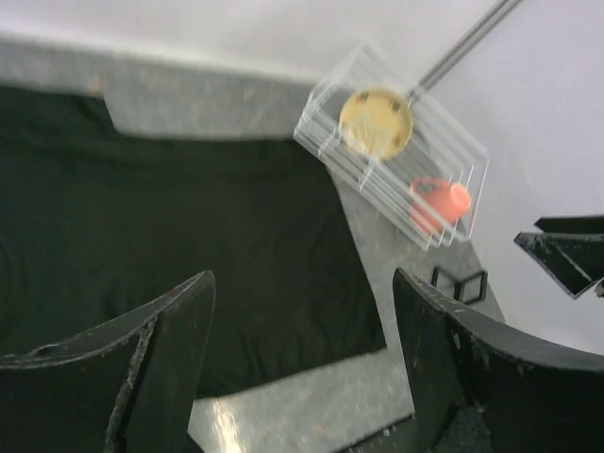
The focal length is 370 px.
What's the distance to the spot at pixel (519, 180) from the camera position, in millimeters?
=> 827 mm
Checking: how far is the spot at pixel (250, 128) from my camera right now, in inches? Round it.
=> 28 in
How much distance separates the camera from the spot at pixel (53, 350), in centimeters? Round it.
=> 7 cm
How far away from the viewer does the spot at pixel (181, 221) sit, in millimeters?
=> 562 mm
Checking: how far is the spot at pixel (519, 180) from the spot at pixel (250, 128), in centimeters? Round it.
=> 61 cm
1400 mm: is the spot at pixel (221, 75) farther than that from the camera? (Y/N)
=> N
